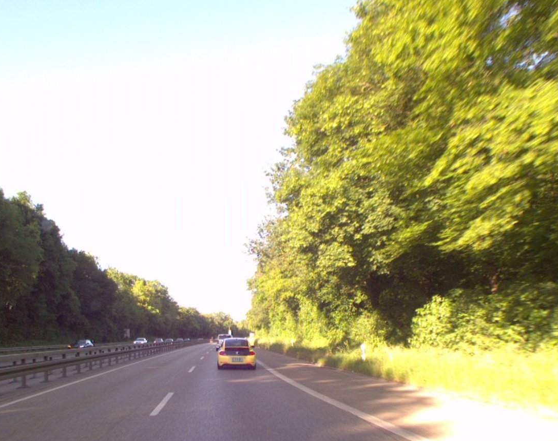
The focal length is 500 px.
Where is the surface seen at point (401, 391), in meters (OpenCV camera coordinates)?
(3.21, 4.49, 13.11)

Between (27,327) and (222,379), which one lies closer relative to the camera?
(222,379)

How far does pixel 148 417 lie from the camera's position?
8657 mm

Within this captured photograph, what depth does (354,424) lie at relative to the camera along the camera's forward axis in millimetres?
8164

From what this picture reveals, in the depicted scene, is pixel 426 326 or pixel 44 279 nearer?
pixel 426 326

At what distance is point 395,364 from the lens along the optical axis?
1697 centimetres

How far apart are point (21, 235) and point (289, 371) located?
4227 cm

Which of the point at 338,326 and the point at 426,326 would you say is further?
the point at 338,326

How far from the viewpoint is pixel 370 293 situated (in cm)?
3348

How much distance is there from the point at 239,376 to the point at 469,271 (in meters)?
12.3

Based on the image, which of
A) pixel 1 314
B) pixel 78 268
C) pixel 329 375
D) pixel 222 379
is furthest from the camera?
pixel 78 268

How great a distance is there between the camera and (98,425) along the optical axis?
765cm

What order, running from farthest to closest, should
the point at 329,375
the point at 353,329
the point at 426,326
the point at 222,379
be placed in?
the point at 353,329 → the point at 426,326 → the point at 329,375 → the point at 222,379

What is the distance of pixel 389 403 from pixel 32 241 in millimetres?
44547

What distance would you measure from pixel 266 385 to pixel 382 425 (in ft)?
22.8

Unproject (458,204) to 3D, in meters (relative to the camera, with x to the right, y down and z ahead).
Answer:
(4.65, -0.31, 14.39)

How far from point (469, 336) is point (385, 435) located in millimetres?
12851

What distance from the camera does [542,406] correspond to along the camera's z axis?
964 cm

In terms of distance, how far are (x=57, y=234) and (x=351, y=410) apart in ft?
201

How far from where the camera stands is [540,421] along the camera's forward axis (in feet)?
28.8

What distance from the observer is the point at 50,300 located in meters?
60.3

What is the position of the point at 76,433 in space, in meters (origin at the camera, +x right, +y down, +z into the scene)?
(-3.20, 3.24, 7.02)

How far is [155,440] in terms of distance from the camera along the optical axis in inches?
263
